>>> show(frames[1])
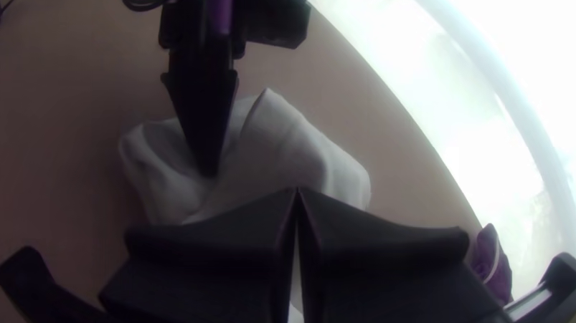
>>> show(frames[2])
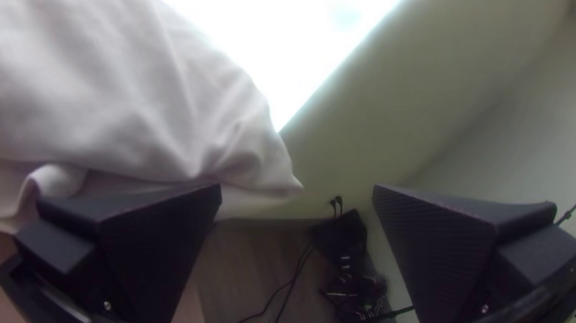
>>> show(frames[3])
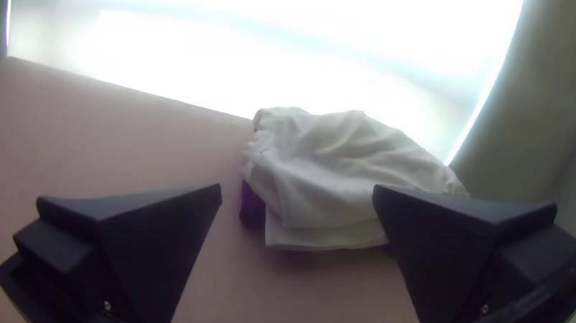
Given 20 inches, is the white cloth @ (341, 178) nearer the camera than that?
yes
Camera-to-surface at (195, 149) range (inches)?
roughly 13.5 inches
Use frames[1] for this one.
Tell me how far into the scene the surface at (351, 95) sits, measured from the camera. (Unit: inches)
roughly 13.7 inches
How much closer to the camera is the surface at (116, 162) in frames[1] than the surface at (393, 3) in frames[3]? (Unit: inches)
10.0 inches
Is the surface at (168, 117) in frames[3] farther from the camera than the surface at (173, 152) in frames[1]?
yes
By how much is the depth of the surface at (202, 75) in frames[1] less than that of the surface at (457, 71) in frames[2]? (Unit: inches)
18.4 inches
